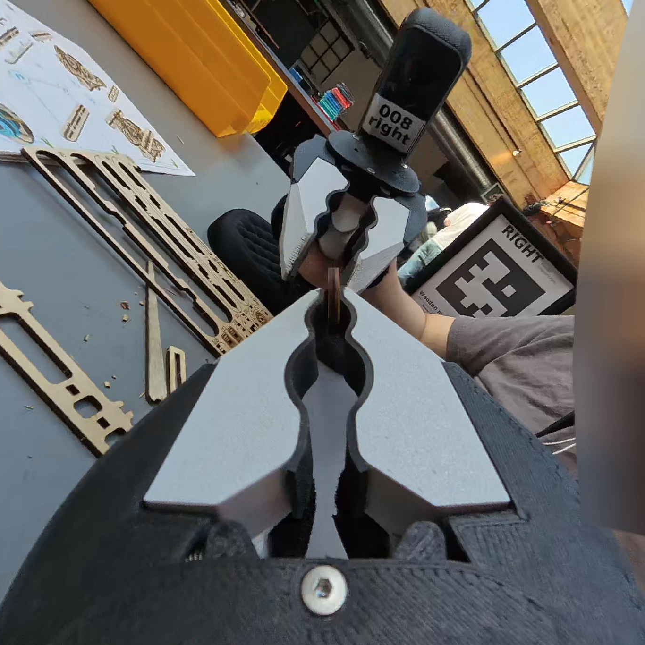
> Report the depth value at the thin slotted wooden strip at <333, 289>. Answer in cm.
The thin slotted wooden strip at <333, 289> is at a depth of 12.6 cm.
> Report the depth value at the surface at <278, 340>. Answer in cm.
The surface at <278, 340> is at a depth of 10.4 cm.
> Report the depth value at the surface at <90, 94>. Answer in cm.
The surface at <90, 94> is at a depth of 29.5 cm.
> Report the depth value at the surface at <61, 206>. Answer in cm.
The surface at <61, 206> is at a depth of 20.4 cm.
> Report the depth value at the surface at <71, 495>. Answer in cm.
The surface at <71, 495> is at a depth of 6.7 cm.
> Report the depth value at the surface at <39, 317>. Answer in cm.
The surface at <39, 317> is at a depth of 15.6 cm.
